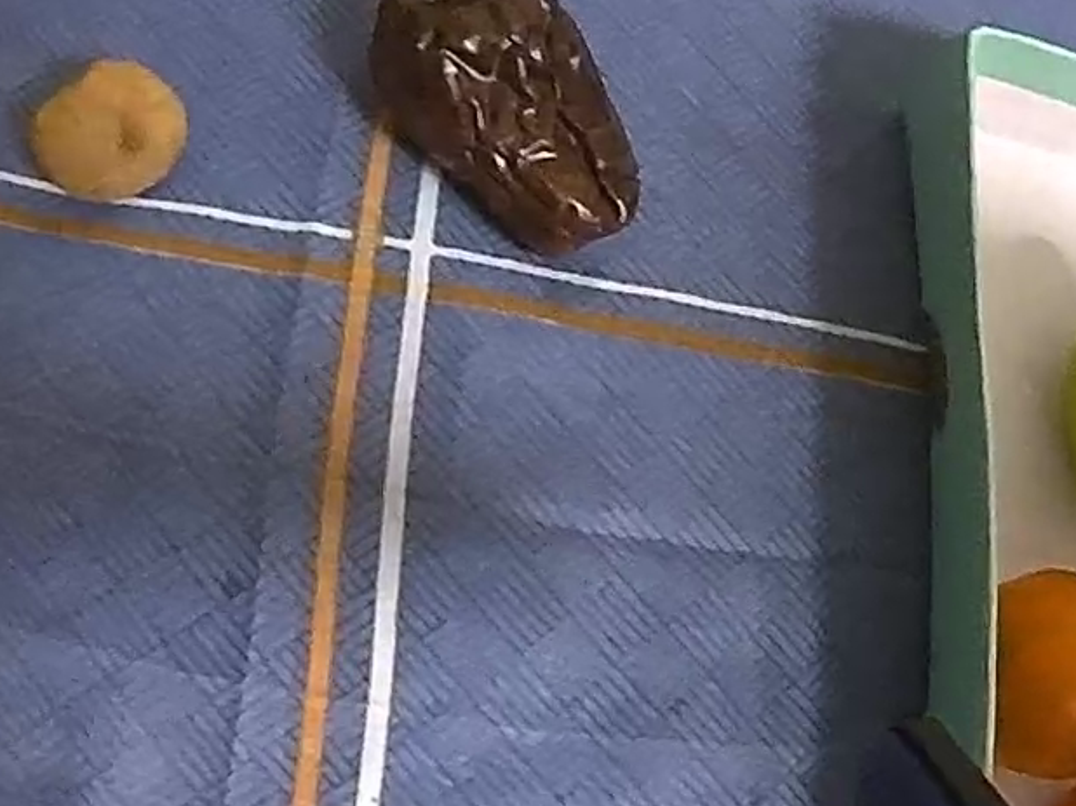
<question>To crop this photo so the small tan round fruit at pixel column 107, row 127 stays in but the dark wrinkled avocado at pixel column 502, row 100 is cut off, which side should I trim from, right or left?</question>
<answer>Right.</answer>
<question>A vertical partition drawn in the image halfway between the small tan round fruit at pixel column 107, row 127 and the dark wrinkled avocado at pixel column 502, row 100 splits the picture in two. Which part holds the small tan round fruit at pixel column 107, row 127: left or right?</question>
<answer>Left.</answer>
